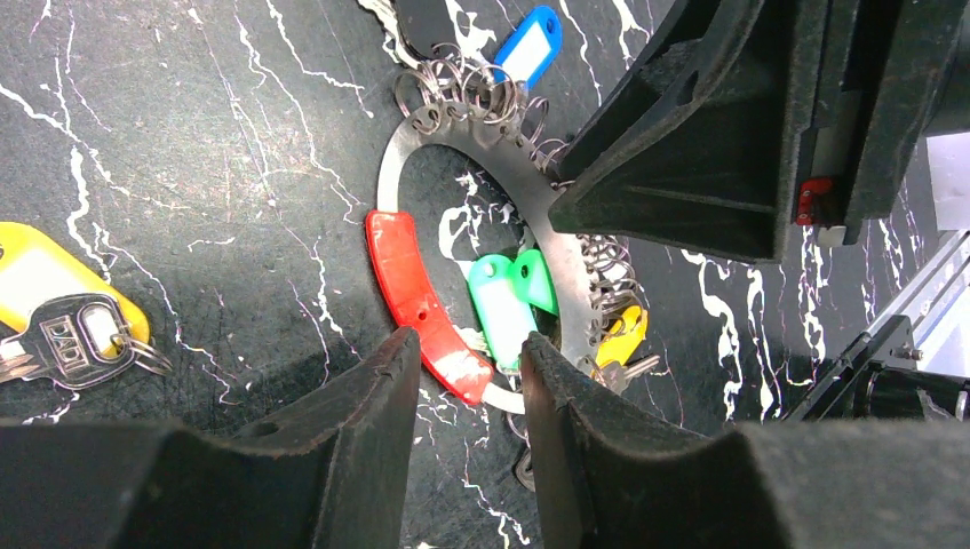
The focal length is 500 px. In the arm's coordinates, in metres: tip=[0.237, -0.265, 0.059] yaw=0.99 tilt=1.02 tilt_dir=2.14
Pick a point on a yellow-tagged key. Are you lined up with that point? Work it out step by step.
Yellow-tagged key: at (57, 297)
Where the gripper would land if lowered vertically: (405, 328)
Error right in the picture ≈ -0.101 m
Error up in the picture ≈ 0.012 m
Picture right, in the arm's axes = (cos(yaw), sin(yaw)) = (cos(0.99), sin(0.99)) = (0.549, 0.836)
Picture up, in the arm's axes = (-sin(yaw), cos(yaw)) = (-0.836, 0.549)
Move = error right × picture right + error up × picture up = -0.101 × (0.549, 0.836) + 0.012 × (-0.836, 0.549) = (-0.065, -0.078) m
New position = tip + move = (0.237, -0.265) + (-0.065, -0.078) = (0.172, -0.343) m
Length of the move = √((-0.065)² + (-0.078)²) = 0.102 m
Lined up (within 0.02 m)? 0.102 ≥ 0.02, so no
